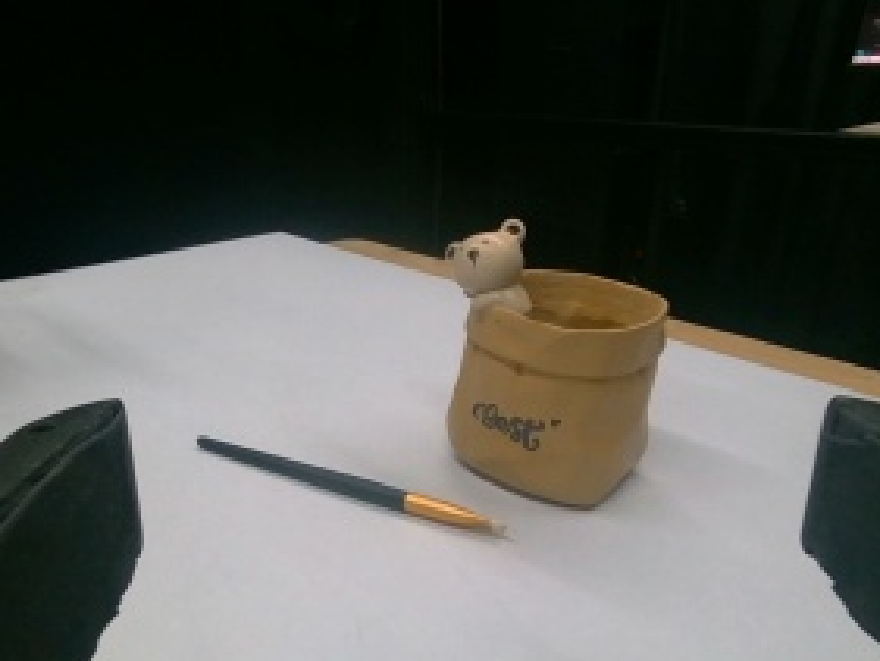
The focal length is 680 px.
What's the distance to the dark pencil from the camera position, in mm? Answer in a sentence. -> From where the picture was taken, the dark pencil is about 279 millimetres away.
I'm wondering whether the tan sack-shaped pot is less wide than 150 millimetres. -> yes
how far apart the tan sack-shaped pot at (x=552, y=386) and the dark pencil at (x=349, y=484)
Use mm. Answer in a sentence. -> The distance separating the tan sack-shaped pot and the dark pencil is roughly 92 millimetres.
